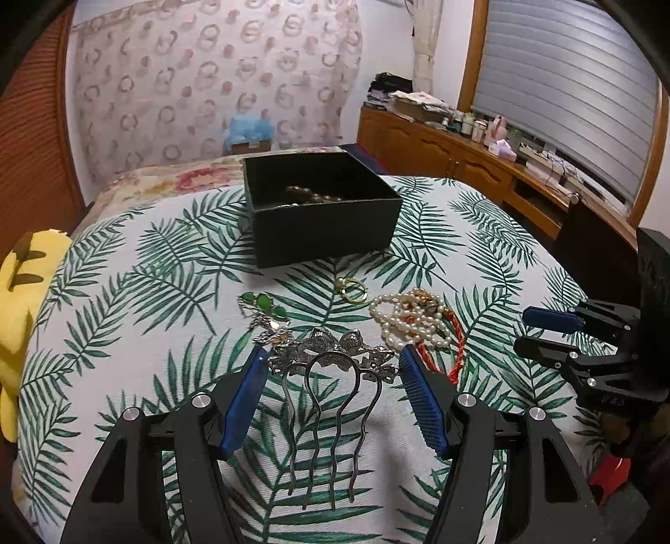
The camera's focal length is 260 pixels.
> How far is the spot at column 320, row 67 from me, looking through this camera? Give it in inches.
58.3 inches
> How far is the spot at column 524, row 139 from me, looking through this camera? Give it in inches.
45.3 inches
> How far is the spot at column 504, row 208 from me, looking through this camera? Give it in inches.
43.5 inches
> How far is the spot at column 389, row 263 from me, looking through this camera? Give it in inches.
9.2 inches
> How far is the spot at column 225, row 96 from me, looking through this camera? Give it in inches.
55.4 inches
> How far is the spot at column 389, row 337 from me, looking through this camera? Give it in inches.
6.9 inches
